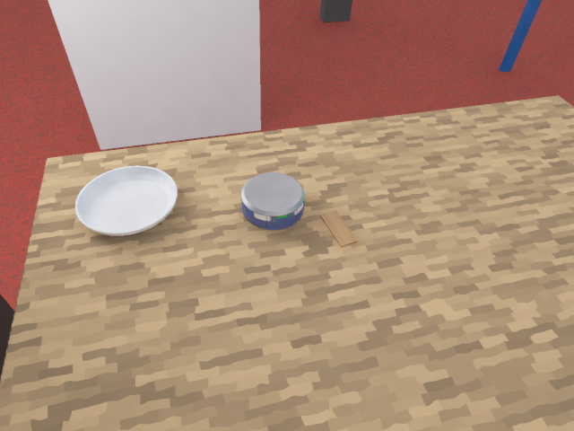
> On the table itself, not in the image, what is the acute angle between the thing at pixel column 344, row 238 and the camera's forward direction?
Roughly 25°.
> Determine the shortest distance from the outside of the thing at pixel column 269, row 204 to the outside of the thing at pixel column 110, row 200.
Roughly 0.088m.
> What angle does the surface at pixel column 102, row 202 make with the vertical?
Roughly 90°.
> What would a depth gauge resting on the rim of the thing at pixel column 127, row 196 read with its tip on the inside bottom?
Roughly 0.015m.
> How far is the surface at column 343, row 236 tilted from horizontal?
Roughly 0°.
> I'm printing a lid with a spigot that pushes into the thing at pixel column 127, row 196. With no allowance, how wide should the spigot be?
Roughly 0.126m.
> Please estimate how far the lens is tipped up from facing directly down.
Roughly 44°.
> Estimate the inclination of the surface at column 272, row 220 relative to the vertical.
Roughly 1°.
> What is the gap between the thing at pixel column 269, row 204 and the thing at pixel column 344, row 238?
Roughly 0.023m.
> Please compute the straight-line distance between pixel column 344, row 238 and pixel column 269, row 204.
Roughly 0.107m.
